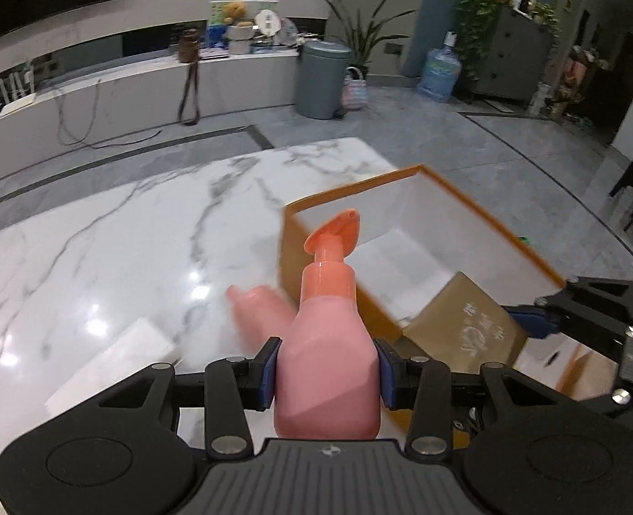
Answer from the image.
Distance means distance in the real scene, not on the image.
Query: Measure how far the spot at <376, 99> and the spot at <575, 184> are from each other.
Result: around 1.50 m
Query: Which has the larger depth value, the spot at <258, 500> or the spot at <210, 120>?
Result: the spot at <210, 120>
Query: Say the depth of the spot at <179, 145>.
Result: around 1.39 m
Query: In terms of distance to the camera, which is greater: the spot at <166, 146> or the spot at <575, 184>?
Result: the spot at <575, 184>
